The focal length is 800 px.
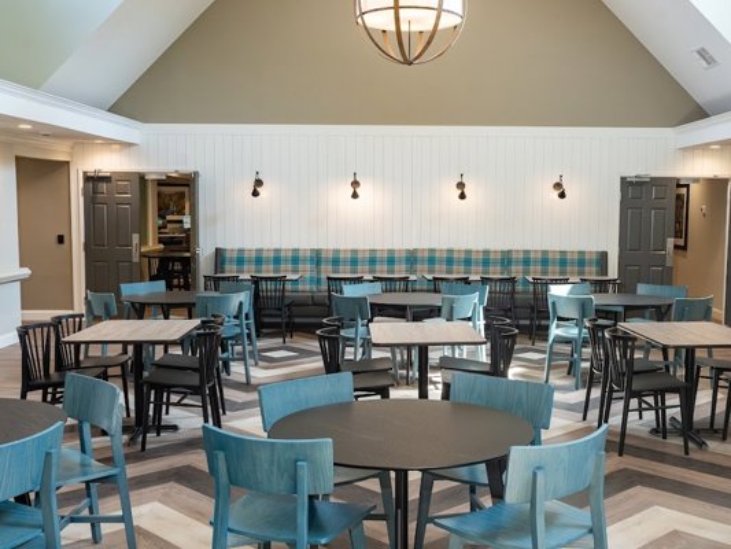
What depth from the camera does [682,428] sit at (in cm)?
524

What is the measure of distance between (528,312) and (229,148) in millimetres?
4486

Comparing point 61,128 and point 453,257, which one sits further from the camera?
point 453,257

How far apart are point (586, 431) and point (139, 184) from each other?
707 centimetres

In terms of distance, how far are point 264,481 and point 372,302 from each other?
4.62 m

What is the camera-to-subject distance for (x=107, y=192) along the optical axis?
34.8 feet

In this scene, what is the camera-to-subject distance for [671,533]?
3874 millimetres

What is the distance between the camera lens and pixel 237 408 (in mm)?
6328

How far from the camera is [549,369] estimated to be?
7070 millimetres

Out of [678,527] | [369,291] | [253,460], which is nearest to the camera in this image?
[253,460]

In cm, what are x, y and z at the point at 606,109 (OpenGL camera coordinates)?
(321, 220, -1050)

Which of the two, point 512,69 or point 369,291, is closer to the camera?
point 369,291

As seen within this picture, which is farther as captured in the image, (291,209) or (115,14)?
(291,209)

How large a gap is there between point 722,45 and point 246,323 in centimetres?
586

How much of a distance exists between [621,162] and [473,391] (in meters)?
7.86

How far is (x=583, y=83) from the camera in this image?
10.5 m

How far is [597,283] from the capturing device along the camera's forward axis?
966cm

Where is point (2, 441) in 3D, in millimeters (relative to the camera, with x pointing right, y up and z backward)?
(-1296, -595, -2931)

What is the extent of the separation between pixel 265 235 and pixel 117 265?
6.44ft

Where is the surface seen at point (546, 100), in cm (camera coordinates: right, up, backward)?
(241, 231, -1054)

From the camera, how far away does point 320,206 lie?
10.8 m

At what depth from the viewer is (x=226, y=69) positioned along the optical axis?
10.7m

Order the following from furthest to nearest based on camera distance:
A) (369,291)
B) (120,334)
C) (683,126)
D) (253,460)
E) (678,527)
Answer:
(683,126)
(369,291)
(120,334)
(678,527)
(253,460)
